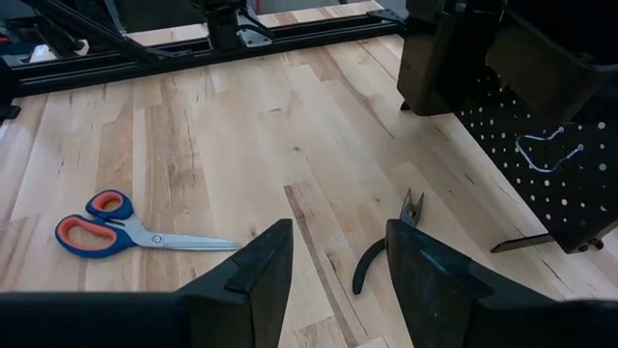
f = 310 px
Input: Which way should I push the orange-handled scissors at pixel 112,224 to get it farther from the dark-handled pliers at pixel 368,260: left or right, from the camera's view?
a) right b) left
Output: b)
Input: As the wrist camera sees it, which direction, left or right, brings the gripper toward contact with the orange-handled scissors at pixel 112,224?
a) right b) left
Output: b)
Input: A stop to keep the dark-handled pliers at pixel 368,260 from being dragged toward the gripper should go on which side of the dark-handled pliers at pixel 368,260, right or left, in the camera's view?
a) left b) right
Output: a)
